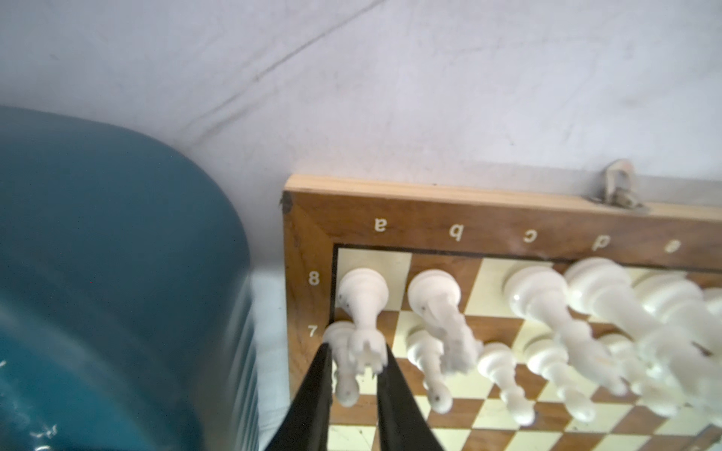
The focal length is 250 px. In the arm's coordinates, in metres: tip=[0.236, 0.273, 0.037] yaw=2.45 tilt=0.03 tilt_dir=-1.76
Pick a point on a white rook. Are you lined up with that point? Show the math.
White rook: pixel (363, 297)
Going straight down, the gripper lands at: (349, 357)
Error right in the picture ≈ 0.005 m
Error up in the picture ≈ 0.028 m
Picture right, in the arm's axes = (cos(yaw), sin(yaw)) = (cos(2.45), sin(2.45)) = (-0.770, 0.638)
Picture up, in the arm's axes = (-sin(yaw), cos(yaw)) = (-0.638, -0.770)
Move = error right × picture right + error up × picture up = 0.005 × (-0.770, 0.638) + 0.028 × (-0.638, -0.770) = (-0.022, -0.018) m
New position = tip + move = (0.236, 0.273) + (-0.022, -0.018) = (0.214, 0.255) m
Distance to move = √((-0.022)² + (-0.018)²) = 0.028 m
Lined up (within 0.02 m)? 0.028 ≥ 0.02, so no
